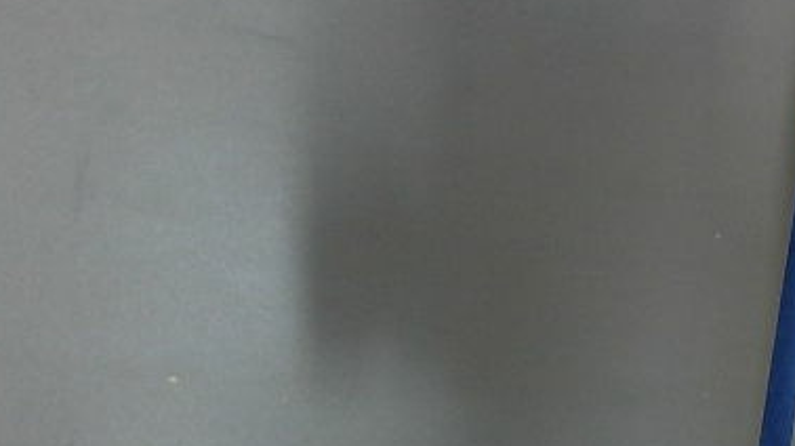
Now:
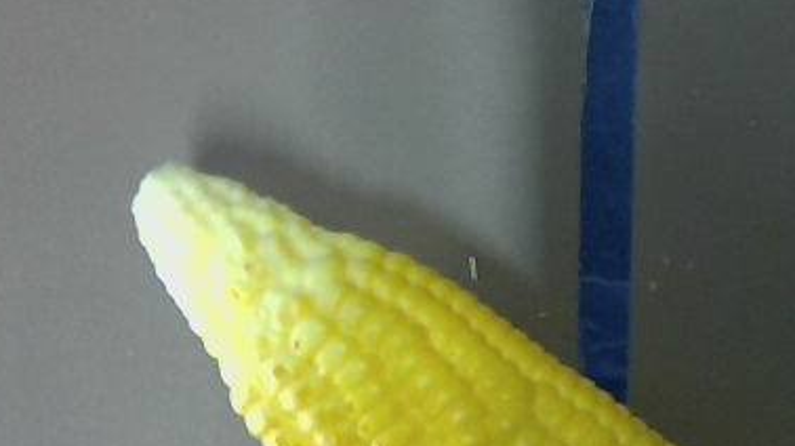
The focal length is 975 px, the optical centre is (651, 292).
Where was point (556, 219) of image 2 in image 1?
out of view
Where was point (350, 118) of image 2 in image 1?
out of view
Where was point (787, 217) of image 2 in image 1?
out of view
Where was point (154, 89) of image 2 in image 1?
out of view
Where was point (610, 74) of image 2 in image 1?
out of view
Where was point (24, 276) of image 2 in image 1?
out of view
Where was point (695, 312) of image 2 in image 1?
out of view
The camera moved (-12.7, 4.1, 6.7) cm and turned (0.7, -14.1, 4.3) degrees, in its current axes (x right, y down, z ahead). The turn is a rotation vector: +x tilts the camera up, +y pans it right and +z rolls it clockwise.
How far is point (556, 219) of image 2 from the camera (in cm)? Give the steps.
In image 1: out of view, so can't triangulate
Depth ~ 19.2 cm
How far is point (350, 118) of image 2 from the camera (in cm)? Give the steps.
In image 1: out of view, so can't triangulate
Depth ~ 18.7 cm
